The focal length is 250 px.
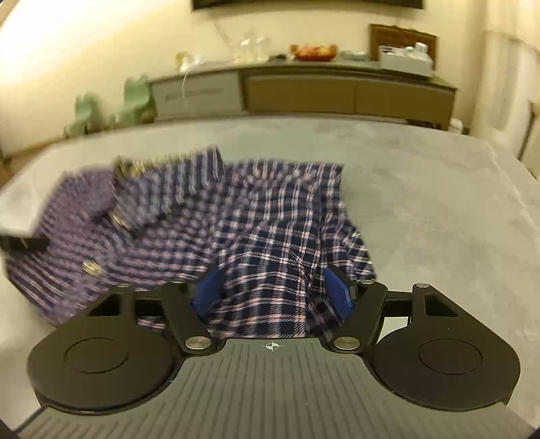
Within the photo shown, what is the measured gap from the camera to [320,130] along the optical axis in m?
0.379

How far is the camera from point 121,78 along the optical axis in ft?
5.024

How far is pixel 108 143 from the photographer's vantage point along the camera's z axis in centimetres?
43.5

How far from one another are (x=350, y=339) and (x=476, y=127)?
174.1 cm

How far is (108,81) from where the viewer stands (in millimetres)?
1554

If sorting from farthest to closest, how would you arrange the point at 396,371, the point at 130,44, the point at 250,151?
the point at 130,44
the point at 250,151
the point at 396,371

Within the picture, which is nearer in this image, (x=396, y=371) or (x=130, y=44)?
(x=396, y=371)

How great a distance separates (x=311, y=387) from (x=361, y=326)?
0.027 meters

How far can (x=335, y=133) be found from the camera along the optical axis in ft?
1.204

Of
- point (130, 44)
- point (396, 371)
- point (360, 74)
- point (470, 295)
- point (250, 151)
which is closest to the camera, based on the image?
point (396, 371)

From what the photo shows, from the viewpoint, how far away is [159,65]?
4.763ft

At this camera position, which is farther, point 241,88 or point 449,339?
point 241,88

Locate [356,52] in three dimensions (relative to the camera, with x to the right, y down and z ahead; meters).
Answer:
(0.490, -1.020, 1.232)

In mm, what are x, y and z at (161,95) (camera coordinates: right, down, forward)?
(-708, -767, 1308)

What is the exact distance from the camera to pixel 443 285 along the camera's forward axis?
0.159 m

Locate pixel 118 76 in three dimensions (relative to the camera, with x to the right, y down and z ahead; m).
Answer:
(-1.286, -1.175, 1.522)

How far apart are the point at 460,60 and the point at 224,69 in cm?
146.7

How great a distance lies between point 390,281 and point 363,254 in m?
0.031

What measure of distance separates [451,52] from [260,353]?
181.4 cm

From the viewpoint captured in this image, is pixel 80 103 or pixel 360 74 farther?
pixel 80 103

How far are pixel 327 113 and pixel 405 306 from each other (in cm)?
128.6

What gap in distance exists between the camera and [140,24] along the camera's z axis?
4.014 ft

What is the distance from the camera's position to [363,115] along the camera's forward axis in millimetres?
1164
